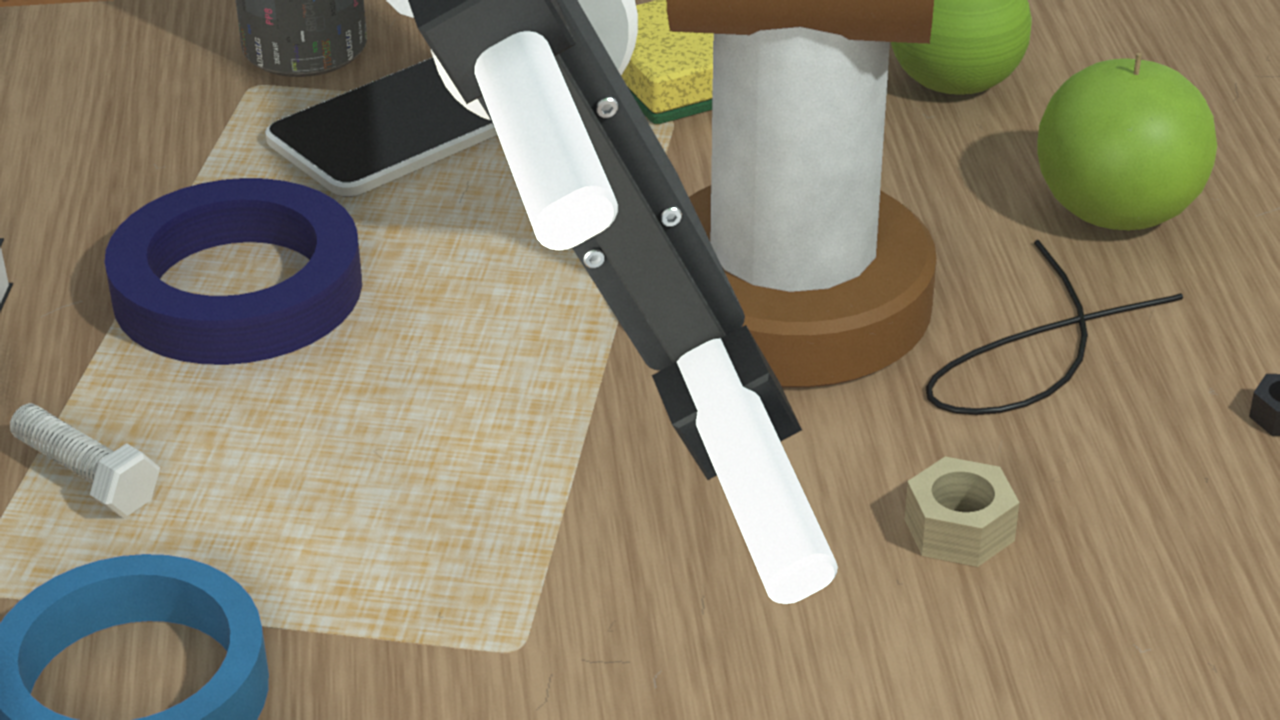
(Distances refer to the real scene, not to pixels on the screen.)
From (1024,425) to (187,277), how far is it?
0.39m

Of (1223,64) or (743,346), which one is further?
(1223,64)

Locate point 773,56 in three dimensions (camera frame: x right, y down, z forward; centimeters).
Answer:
(5.3, -12.1, 93.4)

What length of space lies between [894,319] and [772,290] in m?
0.05

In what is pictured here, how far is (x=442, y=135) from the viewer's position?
1152 millimetres

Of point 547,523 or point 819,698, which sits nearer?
point 819,698

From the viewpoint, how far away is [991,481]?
922mm

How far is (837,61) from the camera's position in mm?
934

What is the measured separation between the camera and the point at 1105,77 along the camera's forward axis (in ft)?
3.49

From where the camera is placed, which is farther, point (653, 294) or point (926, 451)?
point (926, 451)

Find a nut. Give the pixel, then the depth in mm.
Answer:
[961, 528], 903 mm

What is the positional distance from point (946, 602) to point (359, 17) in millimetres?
496

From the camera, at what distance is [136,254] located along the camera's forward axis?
1.04m

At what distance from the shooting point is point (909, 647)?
0.88 meters

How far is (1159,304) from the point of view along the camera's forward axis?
104.8 cm

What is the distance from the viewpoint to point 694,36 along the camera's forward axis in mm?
1191

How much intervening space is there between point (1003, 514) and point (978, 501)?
2.6 centimetres

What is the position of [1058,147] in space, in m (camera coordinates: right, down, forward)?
(0.191, -0.097, 1.067)
